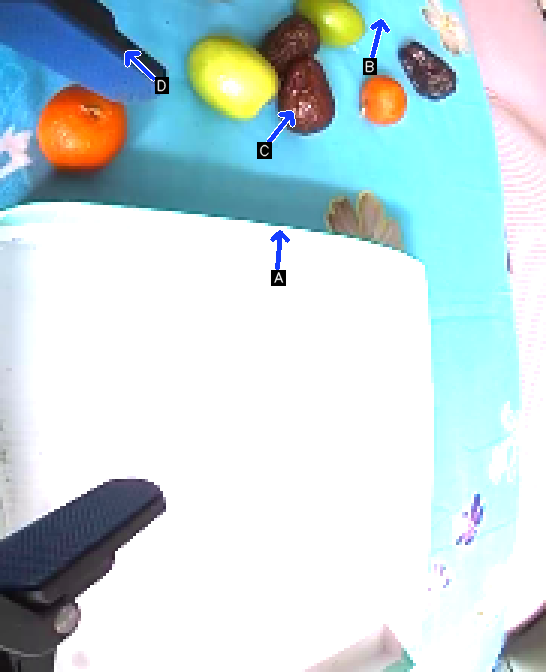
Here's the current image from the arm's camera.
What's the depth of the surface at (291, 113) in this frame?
22.1 cm
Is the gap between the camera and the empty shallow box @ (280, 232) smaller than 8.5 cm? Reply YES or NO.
NO
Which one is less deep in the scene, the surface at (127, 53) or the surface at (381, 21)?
the surface at (127, 53)
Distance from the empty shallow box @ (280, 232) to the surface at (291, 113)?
7.9 cm
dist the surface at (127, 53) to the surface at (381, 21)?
32.6 cm
